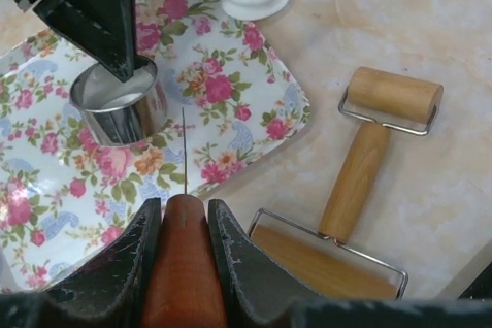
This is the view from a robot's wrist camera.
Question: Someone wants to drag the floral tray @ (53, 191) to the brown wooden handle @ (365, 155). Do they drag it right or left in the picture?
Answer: Right.

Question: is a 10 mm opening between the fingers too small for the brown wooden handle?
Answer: Yep.

